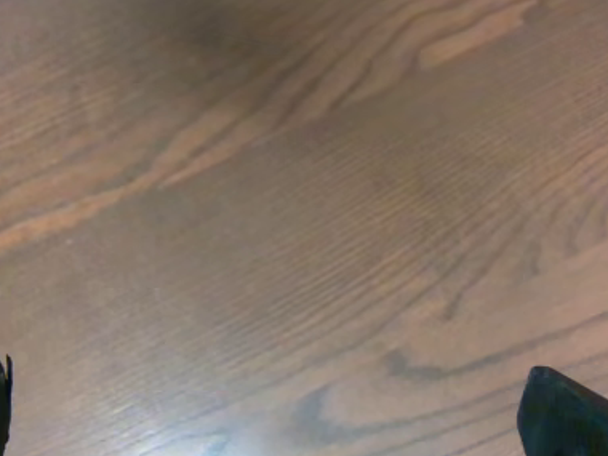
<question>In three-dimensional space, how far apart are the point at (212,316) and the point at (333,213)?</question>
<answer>Estimated: 118 millimeters.</answer>
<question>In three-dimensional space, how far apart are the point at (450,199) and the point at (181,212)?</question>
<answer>Estimated: 205 millimeters.</answer>
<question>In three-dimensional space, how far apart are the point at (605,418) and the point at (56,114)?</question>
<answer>Estimated: 397 millimeters.</answer>
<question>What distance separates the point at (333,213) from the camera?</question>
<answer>395 millimeters from the camera.</answer>
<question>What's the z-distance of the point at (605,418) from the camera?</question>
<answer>That's 77 millimeters.</answer>
